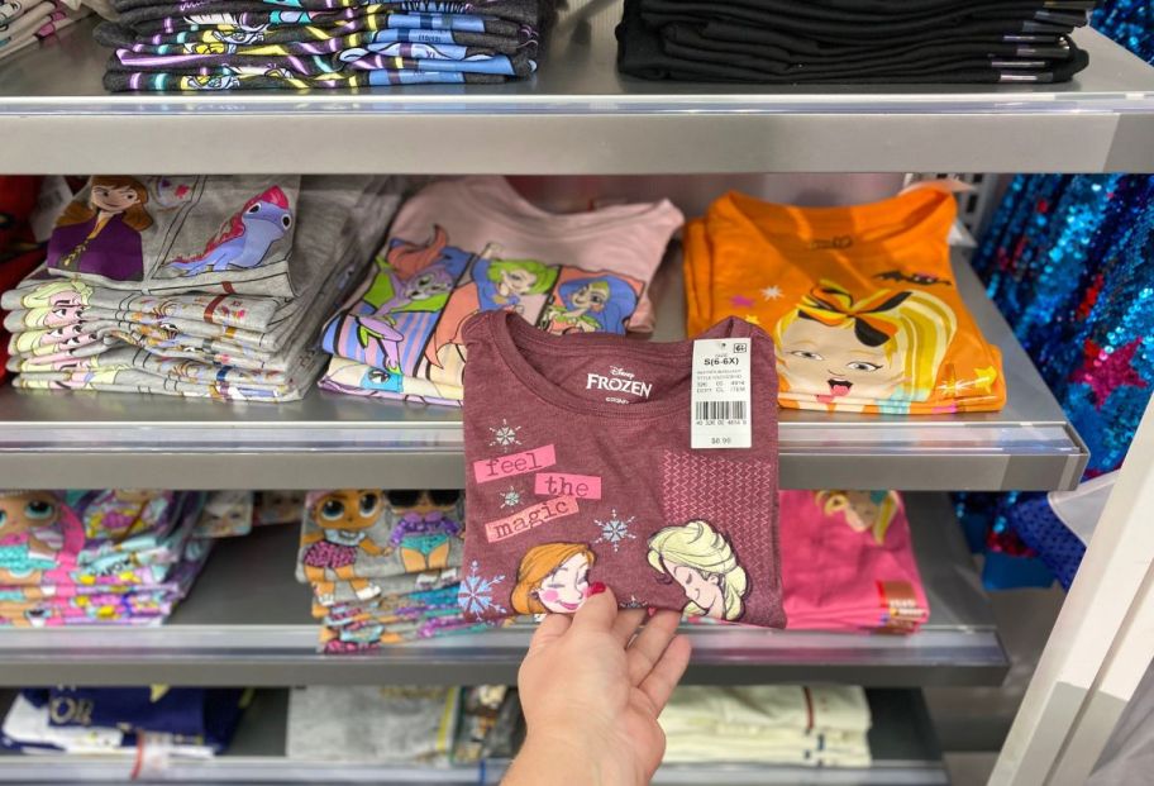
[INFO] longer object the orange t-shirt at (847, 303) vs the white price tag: the orange t-shirt
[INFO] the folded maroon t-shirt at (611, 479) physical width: 0.237 metres
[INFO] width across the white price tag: 0.037 metres
